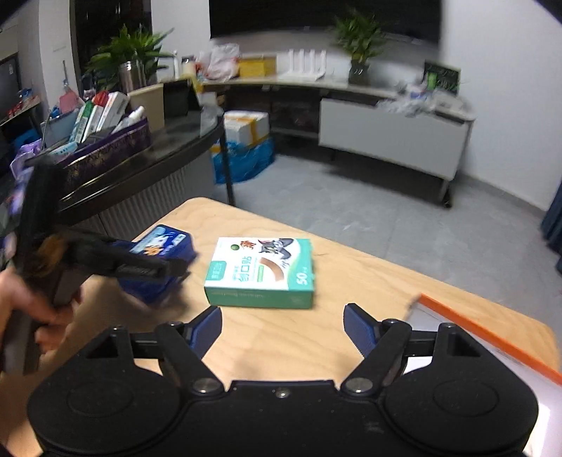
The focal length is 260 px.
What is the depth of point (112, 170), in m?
0.38
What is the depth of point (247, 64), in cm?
123.8
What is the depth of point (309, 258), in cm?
25.4
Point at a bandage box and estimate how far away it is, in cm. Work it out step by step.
Pixel: (266, 272)
Edges: (208, 270), (313, 273)
Apparent size = √((313 − 208)² + (273 − 270)²) = 105 px
Real size ≈ 9.9 cm
Depth = focal length × real size ÷ apparent size = 260 × 9.9 ÷ 105 = 24.5 cm
